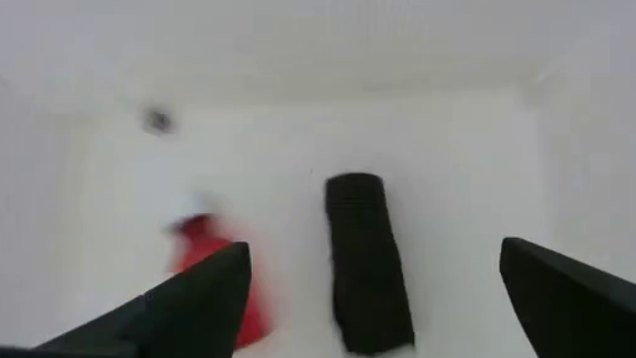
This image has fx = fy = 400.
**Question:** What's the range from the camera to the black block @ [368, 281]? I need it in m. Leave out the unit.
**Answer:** 0.229

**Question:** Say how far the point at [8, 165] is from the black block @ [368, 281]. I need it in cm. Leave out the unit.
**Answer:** 22.5

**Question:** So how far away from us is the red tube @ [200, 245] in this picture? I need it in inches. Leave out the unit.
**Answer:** 11.2

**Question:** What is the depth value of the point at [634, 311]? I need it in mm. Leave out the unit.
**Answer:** 62

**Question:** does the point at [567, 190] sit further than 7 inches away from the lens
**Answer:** yes

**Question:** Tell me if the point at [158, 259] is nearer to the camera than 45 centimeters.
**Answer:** yes

